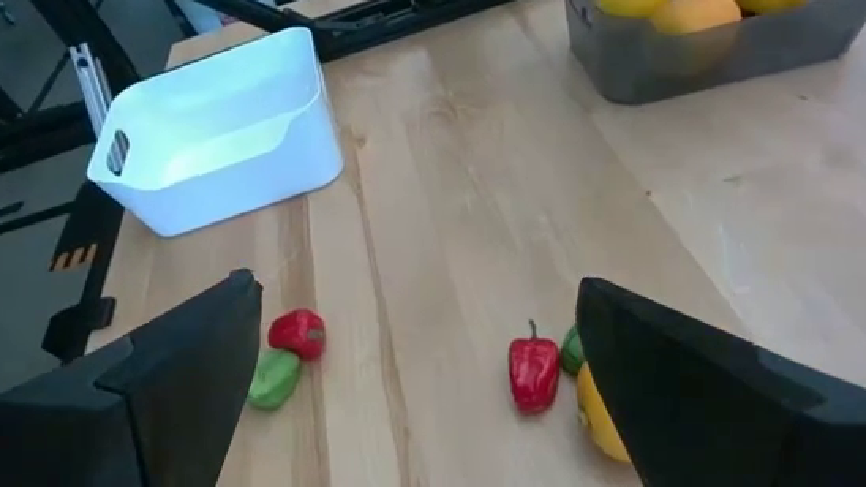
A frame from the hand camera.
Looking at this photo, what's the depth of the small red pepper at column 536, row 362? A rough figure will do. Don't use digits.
twenty-six centimetres
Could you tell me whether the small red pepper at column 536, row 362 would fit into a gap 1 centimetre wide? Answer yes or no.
no
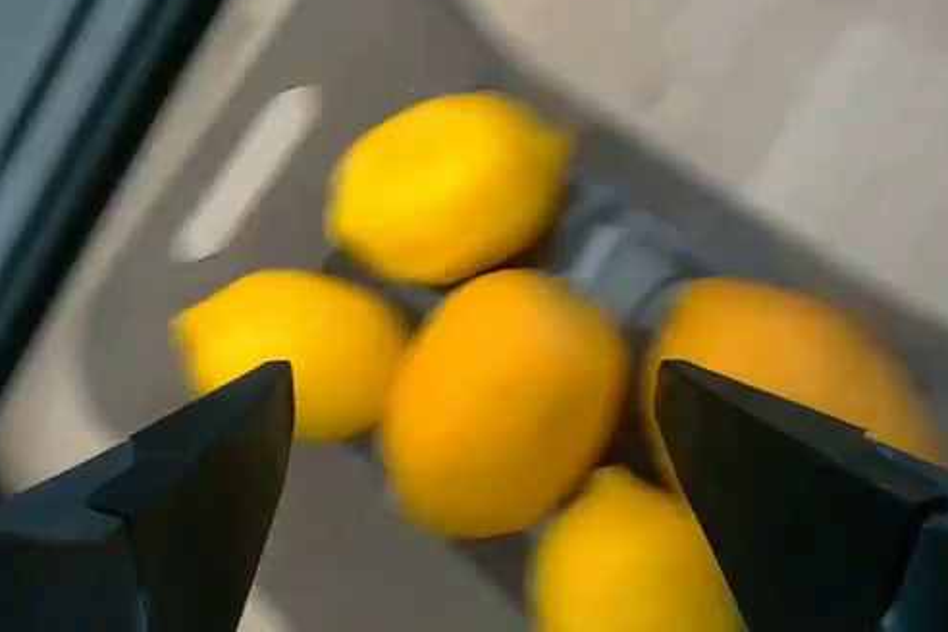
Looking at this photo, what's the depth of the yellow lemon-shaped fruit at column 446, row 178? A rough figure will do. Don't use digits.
sixteen centimetres
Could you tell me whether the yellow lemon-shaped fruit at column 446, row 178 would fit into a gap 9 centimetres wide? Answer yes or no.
yes
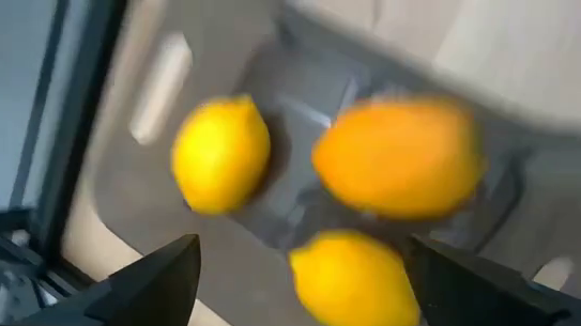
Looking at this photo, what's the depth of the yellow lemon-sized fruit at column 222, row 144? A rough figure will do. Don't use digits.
eighteen centimetres
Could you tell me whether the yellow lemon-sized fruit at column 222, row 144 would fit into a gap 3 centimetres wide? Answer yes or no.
no
